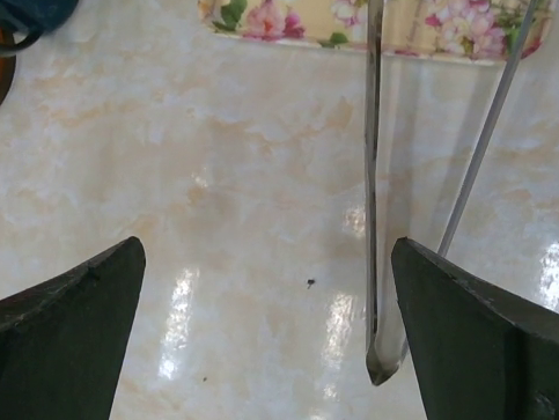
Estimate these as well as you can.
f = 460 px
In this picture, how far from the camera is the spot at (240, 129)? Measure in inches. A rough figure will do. 12
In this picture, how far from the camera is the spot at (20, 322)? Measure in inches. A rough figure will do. 3
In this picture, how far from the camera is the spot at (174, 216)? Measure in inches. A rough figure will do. 13
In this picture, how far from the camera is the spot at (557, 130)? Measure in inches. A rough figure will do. 10
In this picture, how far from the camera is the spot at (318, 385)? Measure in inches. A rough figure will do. 11
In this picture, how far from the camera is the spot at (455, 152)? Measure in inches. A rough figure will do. 10
